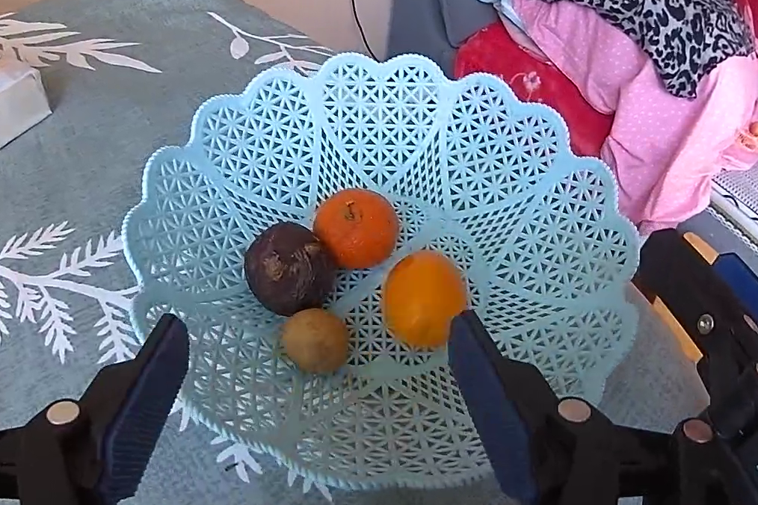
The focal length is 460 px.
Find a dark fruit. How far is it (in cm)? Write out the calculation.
Pixel: (287, 261)
Endpoints: (257, 238), (322, 303)
Size in the image = sqrt((322 - 257)^2 + (303 - 238)^2) = 92 px
Actual size: about 4.0 cm
Depth = focal length * actual size / size in the image = 460 * 4.0 / 92 = 20.0 cm
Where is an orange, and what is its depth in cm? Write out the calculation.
Pixel: (424, 294)
Endpoints: (399, 339), (446, 257)
Size in the image = sqrt((446 - 399)^2 + (339 - 257)^2) = 95 px
Actual size: about 3.9 cm
Depth = focal length * actual size / size in the image = 460 * 3.9 / 95 = 18.9 cm
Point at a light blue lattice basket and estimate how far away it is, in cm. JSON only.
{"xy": [482, 180], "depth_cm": 24.0}
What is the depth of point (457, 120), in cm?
24.6
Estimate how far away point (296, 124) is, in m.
0.252
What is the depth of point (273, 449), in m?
0.124
